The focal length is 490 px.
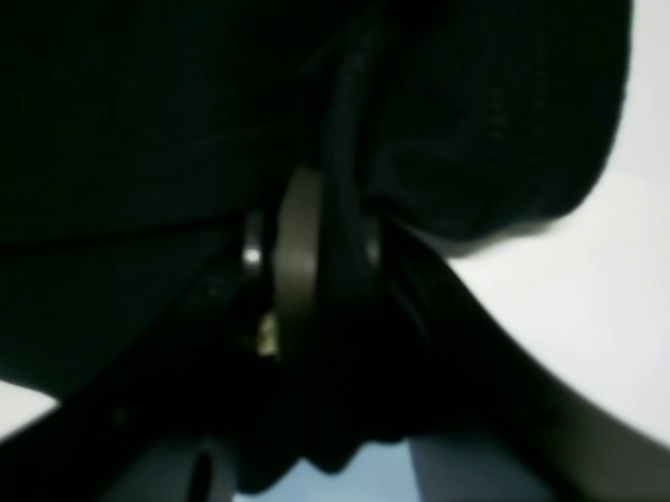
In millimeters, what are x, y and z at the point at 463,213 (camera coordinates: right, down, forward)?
(32, -9, 122)

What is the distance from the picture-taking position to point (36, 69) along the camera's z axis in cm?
16.2

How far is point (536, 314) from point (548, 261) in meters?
0.016

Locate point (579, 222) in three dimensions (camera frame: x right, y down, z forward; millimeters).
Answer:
(70, -8, 141)

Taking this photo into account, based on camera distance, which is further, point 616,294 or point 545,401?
point 616,294

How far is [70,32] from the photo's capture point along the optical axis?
161 mm

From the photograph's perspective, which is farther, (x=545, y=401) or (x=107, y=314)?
(x=107, y=314)

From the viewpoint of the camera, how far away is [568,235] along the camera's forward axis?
0.142 m

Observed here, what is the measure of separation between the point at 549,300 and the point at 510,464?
9.8 centimetres

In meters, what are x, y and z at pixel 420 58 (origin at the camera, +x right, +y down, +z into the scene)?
(0.023, -0.052, 0.131)

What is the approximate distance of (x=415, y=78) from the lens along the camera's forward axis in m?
0.130

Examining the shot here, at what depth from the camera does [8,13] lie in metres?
0.164

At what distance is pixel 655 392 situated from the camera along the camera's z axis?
13.8 cm

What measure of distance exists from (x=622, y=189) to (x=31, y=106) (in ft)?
0.611

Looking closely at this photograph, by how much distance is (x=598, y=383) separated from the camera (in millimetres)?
140

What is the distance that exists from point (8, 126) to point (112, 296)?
0.071 metres

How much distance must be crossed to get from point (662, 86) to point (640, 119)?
0.011m

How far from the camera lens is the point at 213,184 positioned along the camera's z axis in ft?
0.460

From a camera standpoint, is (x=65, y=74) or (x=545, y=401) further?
(x=65, y=74)

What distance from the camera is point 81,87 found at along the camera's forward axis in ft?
0.520
